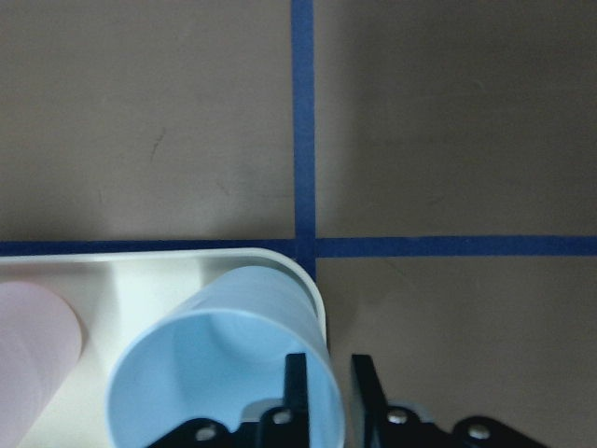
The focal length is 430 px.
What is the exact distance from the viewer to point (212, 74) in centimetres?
19.6

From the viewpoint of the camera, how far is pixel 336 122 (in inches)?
7.81

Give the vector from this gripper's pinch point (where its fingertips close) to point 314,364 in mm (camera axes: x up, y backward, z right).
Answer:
(5, -4, -7)

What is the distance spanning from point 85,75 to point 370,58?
13.1cm

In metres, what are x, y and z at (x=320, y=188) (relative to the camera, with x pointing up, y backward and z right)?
(0.017, -0.205, 0.009)

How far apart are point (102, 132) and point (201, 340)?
10.8cm

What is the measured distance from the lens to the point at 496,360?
0.718ft

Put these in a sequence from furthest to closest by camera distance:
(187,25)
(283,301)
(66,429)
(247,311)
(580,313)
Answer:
(66,429) → (580,313) → (187,25) → (283,301) → (247,311)

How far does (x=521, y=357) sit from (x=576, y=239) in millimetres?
65

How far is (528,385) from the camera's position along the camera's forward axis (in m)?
0.22

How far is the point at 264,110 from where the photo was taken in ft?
0.65

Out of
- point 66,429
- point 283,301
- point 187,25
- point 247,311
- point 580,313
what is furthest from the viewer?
point 66,429

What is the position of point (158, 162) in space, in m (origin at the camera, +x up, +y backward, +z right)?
(0.029, -0.205, -0.069)

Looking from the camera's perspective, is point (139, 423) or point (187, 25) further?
point (187, 25)

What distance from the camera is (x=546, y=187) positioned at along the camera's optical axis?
0.20 m

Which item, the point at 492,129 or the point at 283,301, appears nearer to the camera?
the point at 283,301

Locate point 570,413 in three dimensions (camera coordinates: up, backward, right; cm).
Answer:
(-9.9, -22.3, 14.0)

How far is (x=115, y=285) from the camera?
8.54 inches

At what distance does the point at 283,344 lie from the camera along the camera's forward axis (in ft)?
0.71

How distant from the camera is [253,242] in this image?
21.1 cm

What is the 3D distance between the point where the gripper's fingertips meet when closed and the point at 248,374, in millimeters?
61

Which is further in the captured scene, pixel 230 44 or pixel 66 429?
pixel 66 429

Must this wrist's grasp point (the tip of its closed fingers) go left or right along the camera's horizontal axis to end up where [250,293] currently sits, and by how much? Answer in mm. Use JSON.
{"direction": "left", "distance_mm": 31}

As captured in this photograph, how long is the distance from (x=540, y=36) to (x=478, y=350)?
0.491 ft

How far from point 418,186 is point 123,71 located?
146mm

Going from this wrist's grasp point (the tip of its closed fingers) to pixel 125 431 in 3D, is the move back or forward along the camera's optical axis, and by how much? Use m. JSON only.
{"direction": "back", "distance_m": 0.019}

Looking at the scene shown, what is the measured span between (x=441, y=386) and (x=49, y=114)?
235mm
